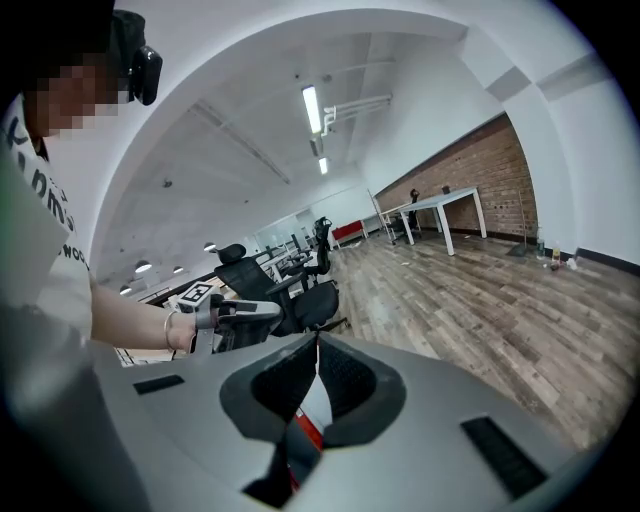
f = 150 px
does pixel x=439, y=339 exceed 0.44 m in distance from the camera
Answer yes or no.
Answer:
yes
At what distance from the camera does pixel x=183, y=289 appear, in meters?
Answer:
1.28 m
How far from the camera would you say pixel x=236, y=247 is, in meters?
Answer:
1.19 m
